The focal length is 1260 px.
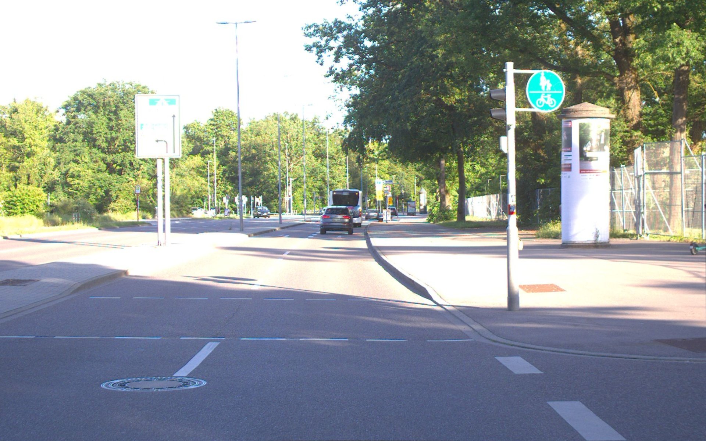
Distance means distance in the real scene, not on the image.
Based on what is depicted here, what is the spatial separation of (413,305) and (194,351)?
741cm

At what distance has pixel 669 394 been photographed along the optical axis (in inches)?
383

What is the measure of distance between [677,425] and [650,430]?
0.27m

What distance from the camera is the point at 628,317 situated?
16.2 metres

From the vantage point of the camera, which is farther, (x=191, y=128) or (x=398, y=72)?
(x=398, y=72)

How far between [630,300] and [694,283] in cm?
288

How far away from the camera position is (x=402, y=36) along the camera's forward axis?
7504 cm

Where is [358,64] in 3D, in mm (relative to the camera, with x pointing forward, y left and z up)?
(75405, -492, 9009)

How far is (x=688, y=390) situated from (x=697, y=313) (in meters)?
6.69

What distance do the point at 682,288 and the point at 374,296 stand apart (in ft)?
16.9

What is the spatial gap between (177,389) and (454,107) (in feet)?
208

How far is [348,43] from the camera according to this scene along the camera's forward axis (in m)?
72.1

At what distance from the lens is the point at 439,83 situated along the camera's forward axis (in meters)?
68.4

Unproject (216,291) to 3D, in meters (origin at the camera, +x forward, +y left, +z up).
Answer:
(22.61, 2.42, -1.34)

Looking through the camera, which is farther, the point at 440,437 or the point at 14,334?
the point at 14,334

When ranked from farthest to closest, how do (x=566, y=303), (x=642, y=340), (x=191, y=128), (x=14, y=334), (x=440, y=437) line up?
(x=191, y=128) → (x=566, y=303) → (x=14, y=334) → (x=642, y=340) → (x=440, y=437)

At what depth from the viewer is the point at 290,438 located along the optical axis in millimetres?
8151

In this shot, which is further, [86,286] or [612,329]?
[86,286]

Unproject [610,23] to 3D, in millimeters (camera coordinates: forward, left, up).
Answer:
(57192, -11803, 8671)

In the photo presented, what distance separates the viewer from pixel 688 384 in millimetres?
10238

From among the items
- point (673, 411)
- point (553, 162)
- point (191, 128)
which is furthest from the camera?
point (553, 162)

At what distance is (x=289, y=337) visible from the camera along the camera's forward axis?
14.6 metres

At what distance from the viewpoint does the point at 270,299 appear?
814 inches
